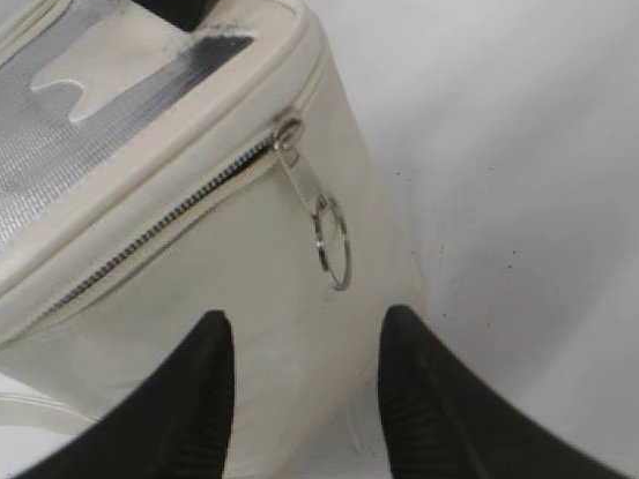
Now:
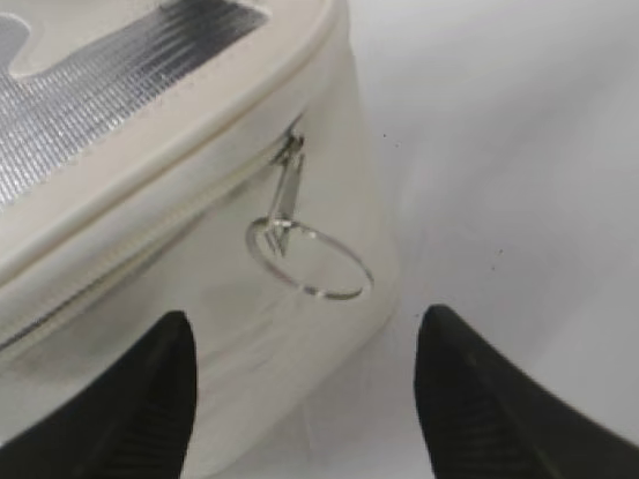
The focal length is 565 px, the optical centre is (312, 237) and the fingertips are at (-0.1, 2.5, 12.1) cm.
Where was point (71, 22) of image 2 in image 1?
[114, 73]
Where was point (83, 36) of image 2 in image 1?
[124, 84]
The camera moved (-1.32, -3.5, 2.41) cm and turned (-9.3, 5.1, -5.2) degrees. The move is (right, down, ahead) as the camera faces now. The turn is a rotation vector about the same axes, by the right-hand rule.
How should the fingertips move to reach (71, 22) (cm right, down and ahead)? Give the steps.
In image 1: (114, 73)
Lens distortion: small
Without the rotation = (114, 73) rotated by (9.3, -5.1, 5.2) degrees = (62, -63)
Parallax in y = -63 - 22 = -85 px
Pixels from centre = -63 - 237 = -300 px
Depth = (focal length * move down - pixels from centre * move ahead) / parallax = (565 * (-3.5) - (-300) * 2.41) / (-85) = (-1977.5 - (-723)) / (-85) = -1254.5 / (-85) = 14.8 cm
Right of the camera = (x - centre x) * depth / focal length = (71 - 312) * 14.8 / 565 = -6.3 cm
Down from the camera = (y - centre y) * depth / focal length = (22 - 237) * 14.8 / 565 = -5.6 cm
Offset = (right, down, depth) - fingertips = (-6.3, -5.6, 14.8) - (-0.1, 2.5, 12.1) = (-6.2, -8.1, 2.7) cm
Would the fingertips close on that exact spot? no
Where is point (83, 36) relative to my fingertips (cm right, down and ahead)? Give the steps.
In image 1: (124, 84)
Lens distortion: small
Without the rotation = (124, 84) rotated by (9.3, -5.1, 5.2) degrees = (73, -48)
Parallax in y = -48 - 36 = -84 px
Pixels from centre = -48 - 237 = -285 px
Depth = (focal length * move down - pixels from centre * move ahead) / parallax = (565 * (-3.5) - (-285) * 2.41) / (-84) = (-1977.5 - (-686.85)) / (-84) = -1290.65 / (-84) = 15.4 cm
Right of the camera = (x - centre x) * depth / focal length = (83 - 312) * 15.4 / 565 = -6.2 cm
Down from the camera = (y - centre y) * depth / focal length = (36 - 237) * 15.4 / 565 = -5.5 cm
Offset = (right, down, depth) - fingertips = (-6.2, -5.5, 15.4) - (-0.1, 2.5, 12.1) = (-6.1, -8.0, 3.3) cm
Would the fingertips close on that exact spot? no
